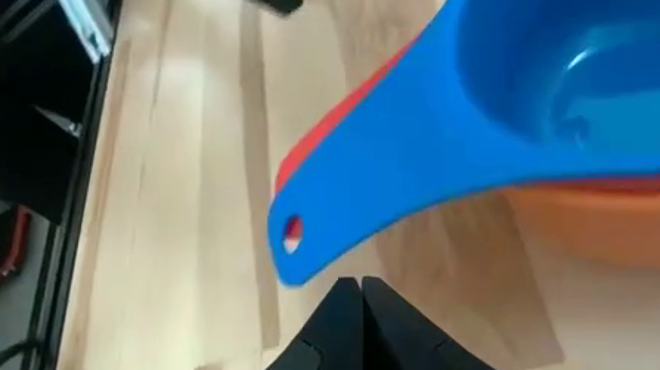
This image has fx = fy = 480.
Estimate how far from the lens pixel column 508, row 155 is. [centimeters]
~9.6 centimetres

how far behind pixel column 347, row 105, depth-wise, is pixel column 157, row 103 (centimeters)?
~17.0 centimetres

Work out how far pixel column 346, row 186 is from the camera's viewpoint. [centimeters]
~11.8 centimetres

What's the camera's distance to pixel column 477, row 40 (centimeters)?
~12.1 centimetres

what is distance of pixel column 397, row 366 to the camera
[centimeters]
~6.7 centimetres

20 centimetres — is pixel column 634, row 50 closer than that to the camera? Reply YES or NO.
YES

